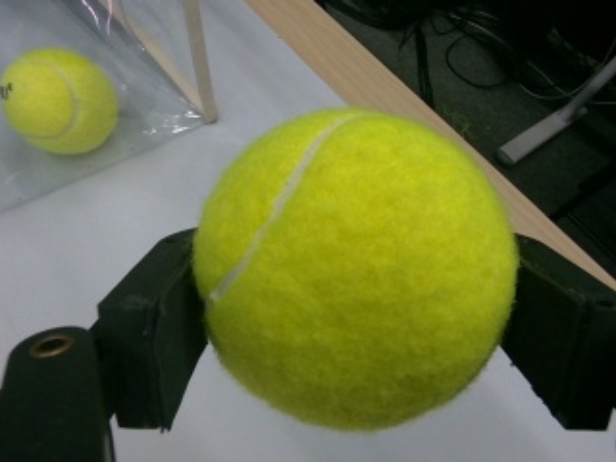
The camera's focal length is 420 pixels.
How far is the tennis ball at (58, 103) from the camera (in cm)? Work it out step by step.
Real size ≈ 6.4 cm
Opposite edges: (58, 49), (58, 153)
Apparent size = 153 - 49 = 104 px
Depth = focal length × real size / apparent size = 420 × 6.4 / 104 = 25.8 cm
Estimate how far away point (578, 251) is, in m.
0.378
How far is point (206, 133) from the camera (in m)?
0.332
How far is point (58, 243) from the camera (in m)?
0.264
